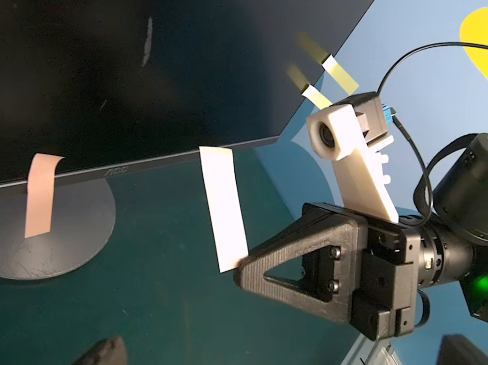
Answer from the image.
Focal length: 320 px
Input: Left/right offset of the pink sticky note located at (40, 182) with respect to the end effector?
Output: 19.1 centimeters left
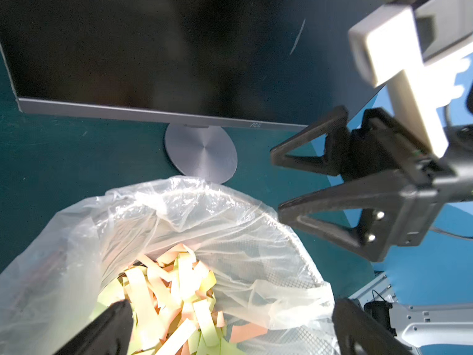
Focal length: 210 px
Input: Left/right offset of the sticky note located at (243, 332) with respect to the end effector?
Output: 1.2 centimeters right
